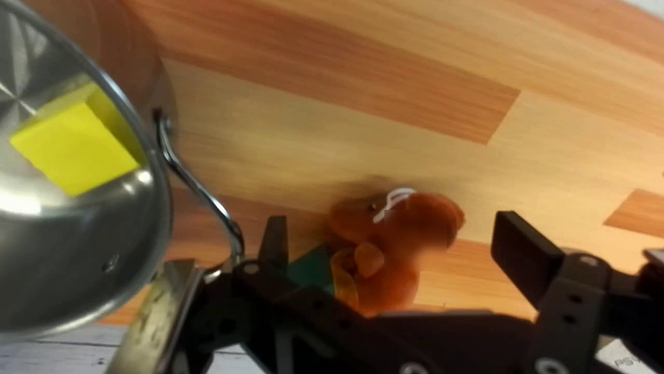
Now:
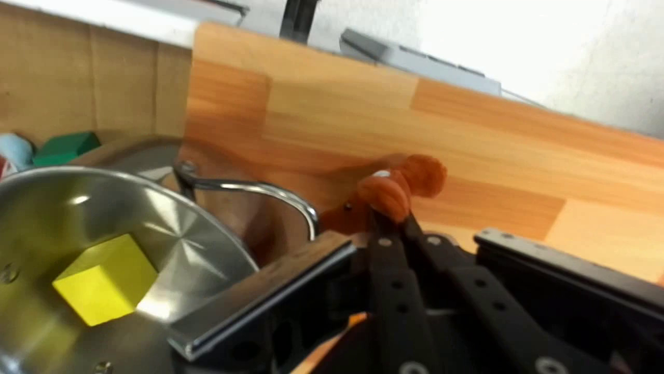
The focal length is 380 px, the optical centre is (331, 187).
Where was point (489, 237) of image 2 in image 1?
moved
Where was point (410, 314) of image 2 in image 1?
on the gripper
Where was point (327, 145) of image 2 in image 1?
out of view
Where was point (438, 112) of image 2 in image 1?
out of view
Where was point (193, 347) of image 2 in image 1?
on the gripper
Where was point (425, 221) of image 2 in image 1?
[329, 102]
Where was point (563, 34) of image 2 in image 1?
out of view
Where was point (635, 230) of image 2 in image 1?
[602, 143]
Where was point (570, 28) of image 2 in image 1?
out of view
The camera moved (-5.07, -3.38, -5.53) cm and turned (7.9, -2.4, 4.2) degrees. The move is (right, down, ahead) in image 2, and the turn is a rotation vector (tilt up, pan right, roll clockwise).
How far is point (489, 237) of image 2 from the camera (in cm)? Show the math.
In image 1: it moved, so can't triangulate
Estimated depth ~ 12.6 cm
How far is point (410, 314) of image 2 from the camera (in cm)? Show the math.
In image 1: it moves with the camera, so can't triangulate
Estimated depth ~ 8.6 cm
